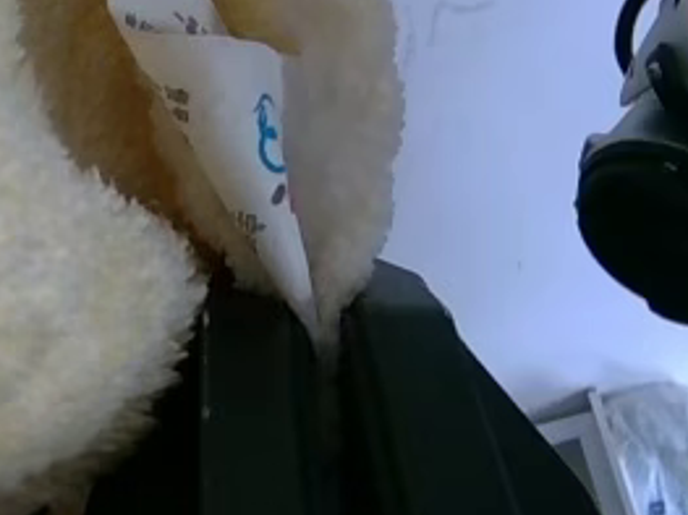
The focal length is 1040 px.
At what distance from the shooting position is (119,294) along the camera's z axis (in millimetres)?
66

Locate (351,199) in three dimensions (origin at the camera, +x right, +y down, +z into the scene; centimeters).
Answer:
(0.0, -0.5, 8.5)

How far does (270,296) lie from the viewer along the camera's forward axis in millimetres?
79

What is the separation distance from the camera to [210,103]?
0.07 metres

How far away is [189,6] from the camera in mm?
80

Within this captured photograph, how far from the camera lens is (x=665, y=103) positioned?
321mm

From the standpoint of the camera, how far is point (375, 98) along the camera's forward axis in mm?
89

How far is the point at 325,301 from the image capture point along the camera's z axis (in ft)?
0.26

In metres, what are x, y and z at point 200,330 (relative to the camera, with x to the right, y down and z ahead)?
(-0.010, 0.005, 0.075)

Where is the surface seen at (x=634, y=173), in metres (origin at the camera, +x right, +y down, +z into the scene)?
(0.087, -0.026, 0.328)

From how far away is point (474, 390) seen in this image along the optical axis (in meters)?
0.08

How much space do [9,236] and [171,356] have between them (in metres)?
0.02

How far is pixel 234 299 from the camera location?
7.8cm
